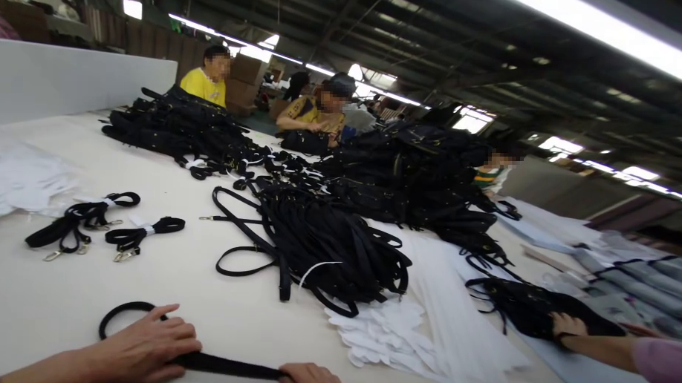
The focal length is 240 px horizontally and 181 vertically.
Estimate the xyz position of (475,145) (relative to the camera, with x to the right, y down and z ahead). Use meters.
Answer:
(0.478, -0.216, 1.168)

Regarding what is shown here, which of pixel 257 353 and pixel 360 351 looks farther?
pixel 360 351

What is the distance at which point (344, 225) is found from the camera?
0.637 m

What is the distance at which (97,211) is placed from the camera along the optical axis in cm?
39.8

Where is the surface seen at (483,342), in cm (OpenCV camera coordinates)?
(30.9, 45.4, 60.5)

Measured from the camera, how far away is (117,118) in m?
0.731

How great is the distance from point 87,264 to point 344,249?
1.795 ft

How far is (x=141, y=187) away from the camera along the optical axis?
0.559 metres

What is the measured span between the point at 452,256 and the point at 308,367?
82.7cm

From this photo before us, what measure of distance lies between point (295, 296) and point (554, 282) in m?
1.253

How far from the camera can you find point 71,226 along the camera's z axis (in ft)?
1.127

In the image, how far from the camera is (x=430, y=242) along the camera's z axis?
3.457ft

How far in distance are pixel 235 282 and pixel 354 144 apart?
3.225 ft

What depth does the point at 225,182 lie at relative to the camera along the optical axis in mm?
815

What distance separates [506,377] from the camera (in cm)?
54.9

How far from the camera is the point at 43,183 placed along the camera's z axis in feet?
1.262

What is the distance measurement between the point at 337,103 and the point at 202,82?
919 mm

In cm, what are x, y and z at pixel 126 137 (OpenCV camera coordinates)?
(-77.1, -28.2, 72.6)

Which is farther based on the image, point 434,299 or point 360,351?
point 434,299

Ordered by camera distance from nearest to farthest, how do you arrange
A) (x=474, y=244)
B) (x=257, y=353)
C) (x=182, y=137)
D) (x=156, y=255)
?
(x=257, y=353), (x=156, y=255), (x=182, y=137), (x=474, y=244)

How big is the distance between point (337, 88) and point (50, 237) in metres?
1.600

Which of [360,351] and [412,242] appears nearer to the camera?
[360,351]

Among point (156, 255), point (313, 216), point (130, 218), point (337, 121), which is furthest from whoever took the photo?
point (337, 121)
